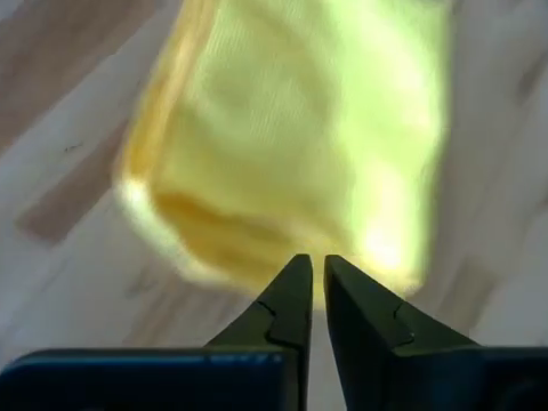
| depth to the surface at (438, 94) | 24.6 cm |
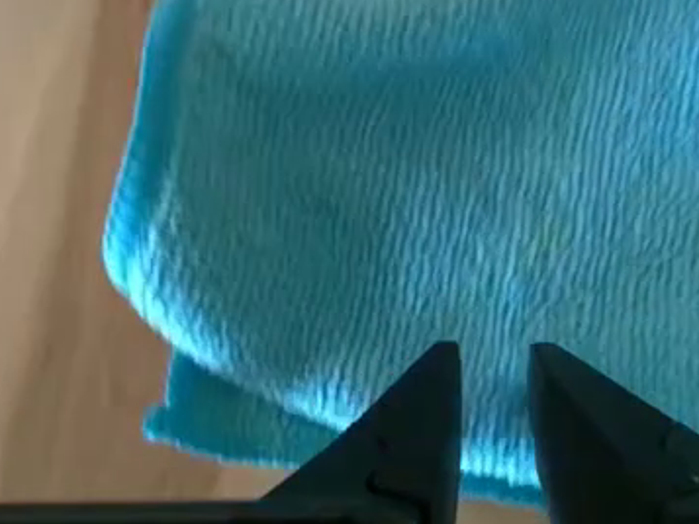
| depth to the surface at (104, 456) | 13.3 cm |
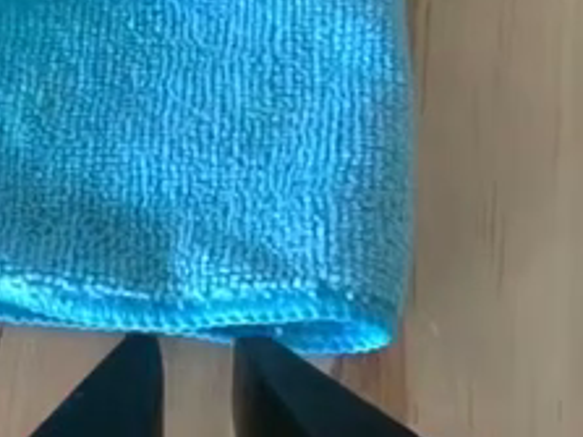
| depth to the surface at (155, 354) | 9.8 cm |
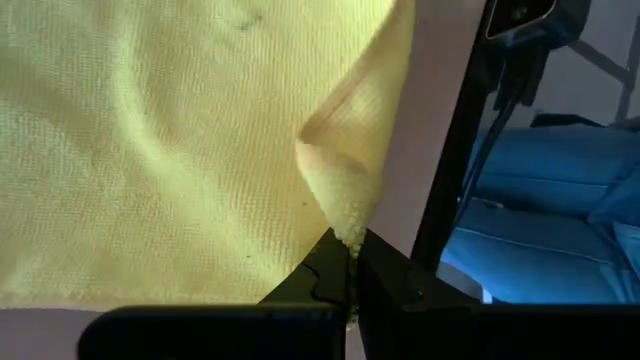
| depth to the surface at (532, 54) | 18.8 cm |
